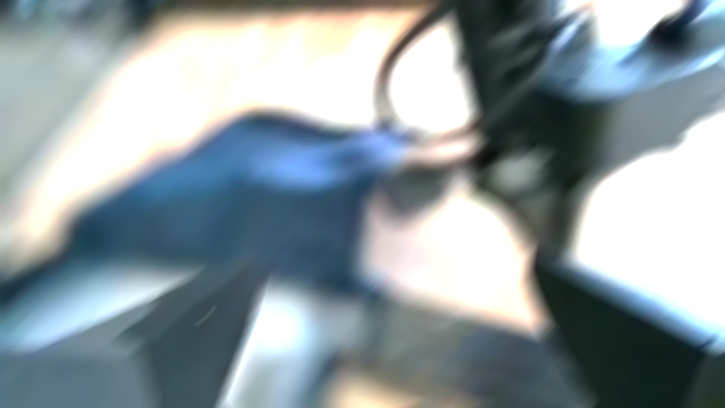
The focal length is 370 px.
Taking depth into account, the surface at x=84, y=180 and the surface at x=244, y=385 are 0.295 metres apart.
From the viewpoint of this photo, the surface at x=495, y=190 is 0.185 metres away.
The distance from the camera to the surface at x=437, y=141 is 0.204 metres.
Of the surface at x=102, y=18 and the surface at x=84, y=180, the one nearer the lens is the surface at x=84, y=180.
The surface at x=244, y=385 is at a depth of 0.249 metres.
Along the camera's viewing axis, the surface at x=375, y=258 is 0.297 metres out.
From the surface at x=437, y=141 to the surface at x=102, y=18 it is 0.617 metres.
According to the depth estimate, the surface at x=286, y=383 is 0.247 metres from the camera.
